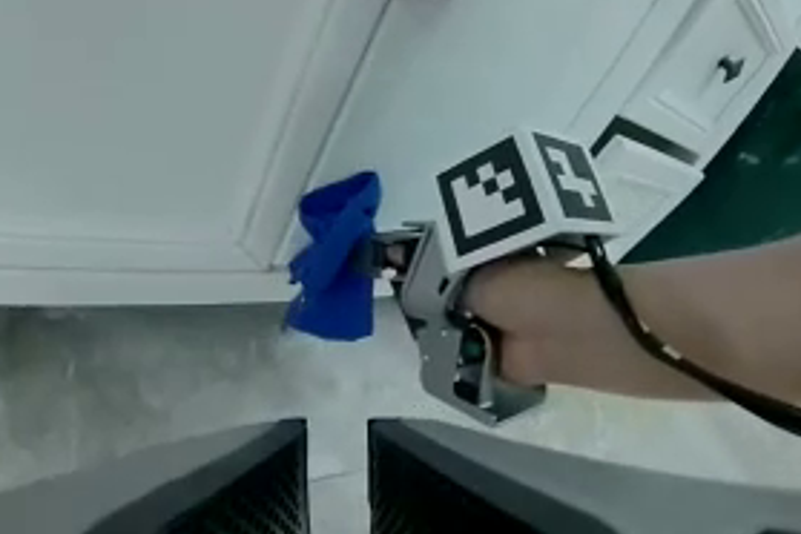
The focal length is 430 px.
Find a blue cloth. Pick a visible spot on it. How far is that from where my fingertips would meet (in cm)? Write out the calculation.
Where the fingertips would meet: at (373, 413), depth: about 11.0 cm
Blue cloth: at (331, 274), depth: about 33.4 cm
Forward = object depth - fingertip depth = 33.4 - 11.0 = 22.4 cm
Right of the fingertips: about -1.8 cm
Down from the fingertips: about -0.7 cm
Total distance = sqrt(forward^2 + right^2 + down^2) = sqrt(22.4^2 + (-1.8)^2 + (-0.7)^2) = 22.5 cm
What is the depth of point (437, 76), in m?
0.301
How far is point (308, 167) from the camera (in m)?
0.320
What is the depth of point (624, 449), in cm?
68.2
